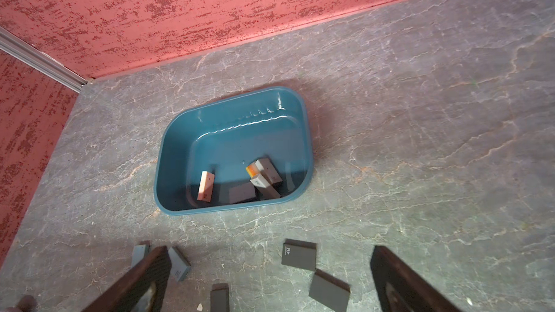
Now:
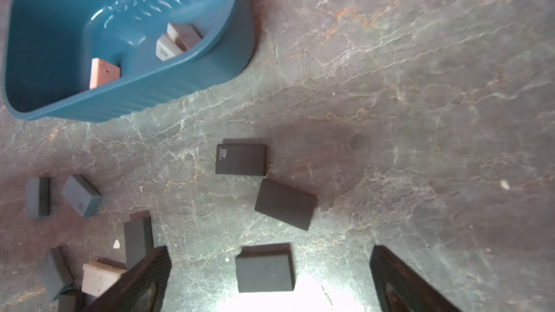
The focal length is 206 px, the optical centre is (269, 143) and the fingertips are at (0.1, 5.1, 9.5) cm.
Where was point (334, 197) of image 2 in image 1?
[361, 293]
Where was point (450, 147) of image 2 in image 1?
[435, 270]
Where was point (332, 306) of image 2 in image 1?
out of view
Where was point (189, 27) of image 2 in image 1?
[267, 160]
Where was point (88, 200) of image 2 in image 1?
[183, 269]
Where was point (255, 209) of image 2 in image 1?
[309, 295]
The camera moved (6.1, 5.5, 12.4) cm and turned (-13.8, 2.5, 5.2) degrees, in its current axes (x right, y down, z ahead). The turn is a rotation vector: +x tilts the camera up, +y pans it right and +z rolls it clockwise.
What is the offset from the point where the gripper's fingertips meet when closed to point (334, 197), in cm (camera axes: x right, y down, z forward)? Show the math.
Match in image 1: (361, 293)
Lens distortion: small, but non-square pixels can throw off triangulation
Estimated depth ≈ 16.0 cm
Right of the camera ≈ 5.0 cm
Down from the camera ≈ 3.9 cm
Offset = (right, down, depth) - fingertips = (5.0, 3.9, 16.0) - (0.1, 5.1, 9.5) = (4.9, -1.2, 6.5) cm
Would the fingertips close on that exact spot? no
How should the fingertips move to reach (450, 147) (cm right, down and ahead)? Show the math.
Match in image 1: (435, 270)
Lens distortion: small, but non-square pixels can throw off triangulation
Estimated depth ≈ 14.2 cm
Right of the camera = (x - centre x) × depth / focal length = (450 - 269) × 14.2 / 206 = 12.5 cm
Down from the camera = (y - centre y) × depth / focal length = (147 - 143) × 14.2 / 206 = 0.3 cm
Offset = (right, down, depth) - fingertips = (12.5, 0.3, 14.2) - (0.1, 5.1, 9.5) = (12.4, -4.8, 4.7) cm
Would the fingertips close on that exact spot? no
